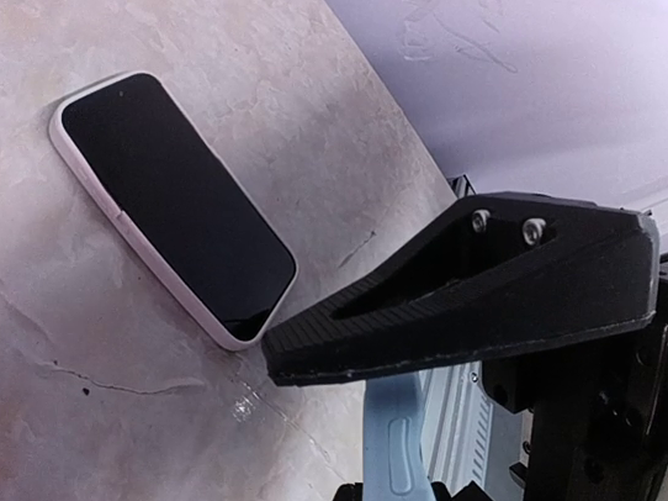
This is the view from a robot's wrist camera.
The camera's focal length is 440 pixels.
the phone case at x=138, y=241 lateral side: left
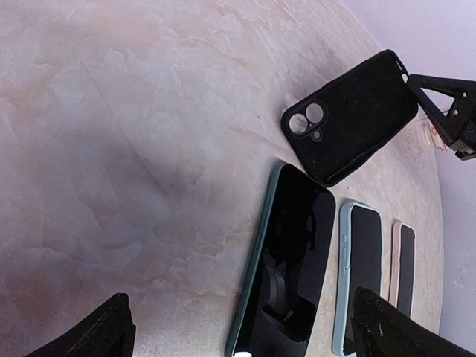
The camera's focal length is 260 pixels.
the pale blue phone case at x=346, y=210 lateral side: right
